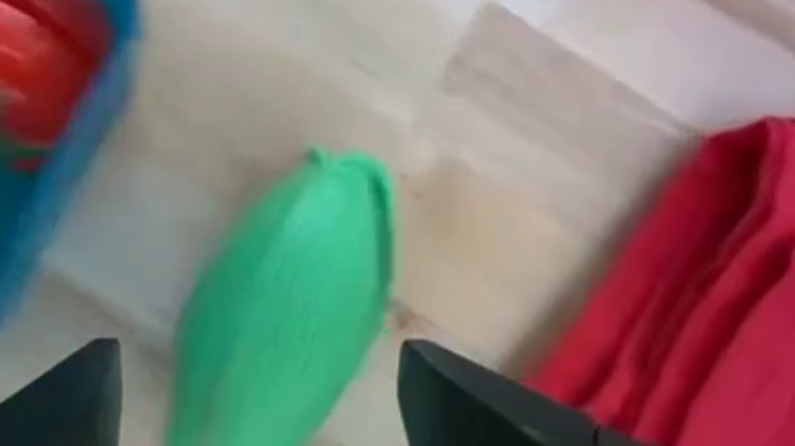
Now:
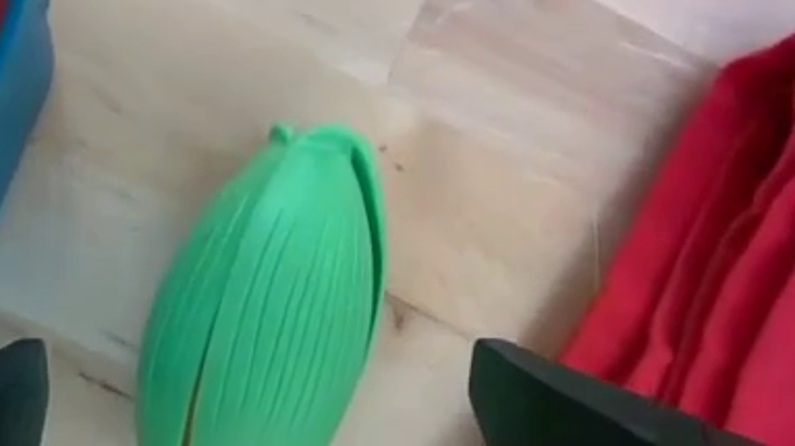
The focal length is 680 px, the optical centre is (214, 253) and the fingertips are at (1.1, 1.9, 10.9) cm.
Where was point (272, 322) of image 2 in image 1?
[290, 317]
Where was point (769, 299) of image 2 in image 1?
[722, 342]
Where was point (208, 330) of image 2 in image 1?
[238, 318]
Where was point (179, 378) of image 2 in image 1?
[209, 356]
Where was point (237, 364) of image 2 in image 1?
[258, 349]
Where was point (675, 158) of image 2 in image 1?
[657, 212]
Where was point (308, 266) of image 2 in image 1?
[324, 272]
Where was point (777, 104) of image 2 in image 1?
[744, 176]
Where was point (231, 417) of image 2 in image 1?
[249, 391]
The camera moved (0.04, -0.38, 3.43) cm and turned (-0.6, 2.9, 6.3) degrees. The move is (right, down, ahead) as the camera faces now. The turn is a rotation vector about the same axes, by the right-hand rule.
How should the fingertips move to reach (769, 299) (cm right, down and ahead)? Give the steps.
In image 1: (722, 342)
Lens distortion: small
Corrected for the turn = (722, 342) rotated by (0.6, -2.9, -6.3) degrees = (676, 279)
Parallax in x = 676 − 769 = -93 px
Pixels from centre = 676 − 214 = 462 px
Depth = (focal length × move right − pixels from centre × move ahead) ÷ parallax = (680 × 0.04 − 462 × 3.43) ÷ (-93) = (27.2 − 1584.66) ÷ (-93) = -1557.46 ÷ (-93) = 16.7 cm
Right of the camera ≈ 13.8 cm
Down from the camera ≈ 1.2 cm
From the fingertips = (right, down, depth) − fingertips = (13.8, 1.2, 16.7) − (1.1, 1.9, 10.9) = (12.7, -0.7, 5.8) cm
Between the fingers? no
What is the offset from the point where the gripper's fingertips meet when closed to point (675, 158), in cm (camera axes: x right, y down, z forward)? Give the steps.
In image 1: (657, 212)
Lens distortion: small
Corrected for the turn = (657, 212) rotated by (0.6, -2.9, -6.3) degrees = (603, 161)
Parallax in x = 603 − 675 = -72 px
Pixels from centre = 603 − 214 = 389 px
Depth = (focal length × move right − pixels from centre × move ahead) ÷ parallax = (680 × 0.04 − 389 × 3.43) ÷ (-72) = (27.2 − 1334.27) ÷ (-72) = -1307.07 ÷ (-72) = 18.2 cm
Right of the camera ≈ 12.6 cm
Down from the camera ≈ -2.5 cm
From the fingertips = (right, down, depth) − fingertips = (12.6, -2.5, 18.2) − (1.1, 1.9, 10.9) = (11.5, -4.4, 7.3) cm
Between the fingers? no
